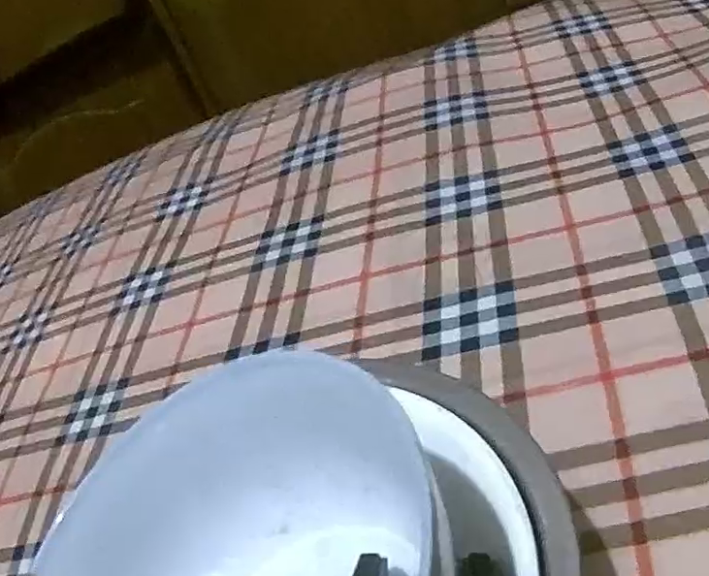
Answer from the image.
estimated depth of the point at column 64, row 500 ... 311 mm
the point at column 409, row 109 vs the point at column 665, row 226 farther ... the point at column 409, row 109
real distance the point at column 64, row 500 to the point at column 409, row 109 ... 324 mm
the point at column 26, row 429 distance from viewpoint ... 374 mm
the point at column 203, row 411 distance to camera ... 181 mm
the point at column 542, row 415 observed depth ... 243 mm
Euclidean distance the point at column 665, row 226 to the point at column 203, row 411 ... 219 mm
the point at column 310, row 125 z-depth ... 520 mm
